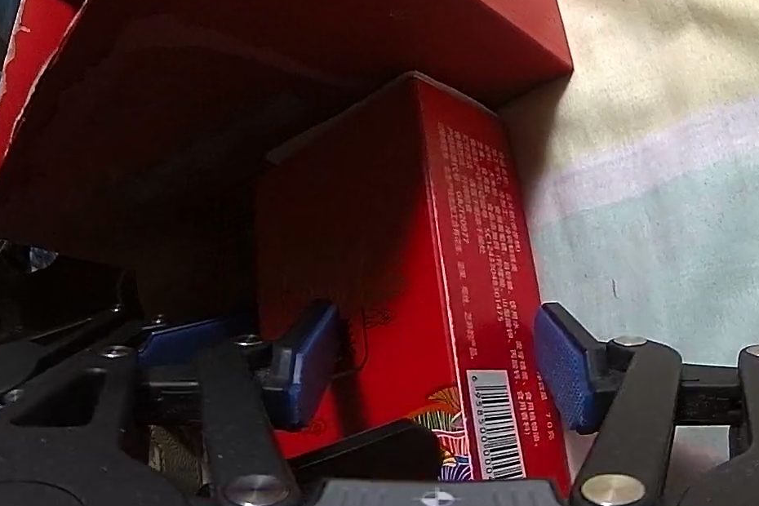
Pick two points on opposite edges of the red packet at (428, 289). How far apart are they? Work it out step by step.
True span ~ 8.0 cm
Opposite edges: (259, 319), (534, 271)
Span in the image = sqrt((534 - 259)**2 + (319 - 271)**2) = 279 px
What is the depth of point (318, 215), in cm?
16.4
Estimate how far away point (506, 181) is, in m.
0.182
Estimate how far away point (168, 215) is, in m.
0.253
